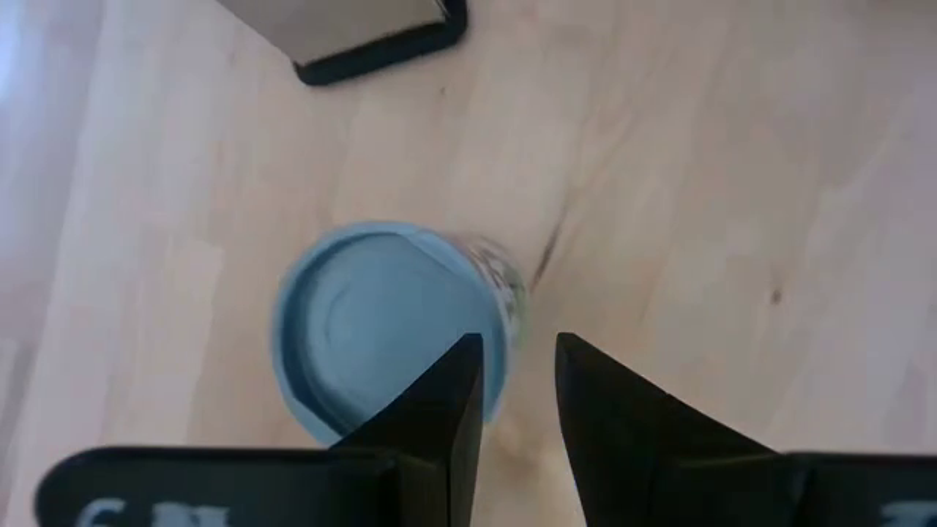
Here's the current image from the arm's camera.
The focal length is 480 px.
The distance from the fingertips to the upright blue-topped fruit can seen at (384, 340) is 3.6 centimeters.
